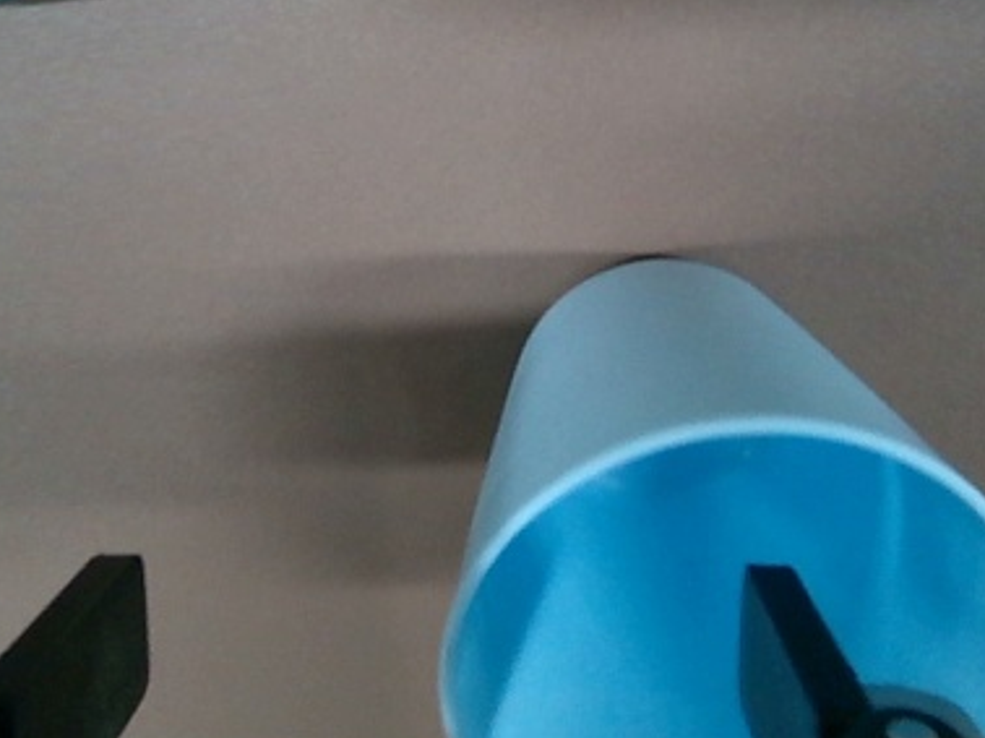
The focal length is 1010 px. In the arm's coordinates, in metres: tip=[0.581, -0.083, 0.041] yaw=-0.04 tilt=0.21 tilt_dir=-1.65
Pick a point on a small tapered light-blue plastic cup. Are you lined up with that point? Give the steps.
Small tapered light-blue plastic cup: pixel (585, 666)
Spot straight below the gripper: (461, 459)
Error right in the picture ≈ 0.023 m
Error up in the picture ≈ -0.010 m
Picture right, in the arm's axes = (cos(yaw), sin(yaw)) = (cos(-0.04), sin(-0.04)) = (0.999, -0.040)
Picture up, in the arm's axes = (-sin(yaw), cos(yaw)) = (0.040, 0.999)
Move = error right × picture right + error up × picture up = 0.023 × (0.999, -0.040) + (-0.010) × (0.040, 0.999) = (0.023, -0.011) m
Target = tip + move = (0.581, -0.083) + (0.023, -0.011) = (0.604, -0.094) m
Distance to move = √(0.023² + (-0.011)²) = 0.025 m
Lined up (within 0.02 m)? 0.025 ≥ 0.02, so no
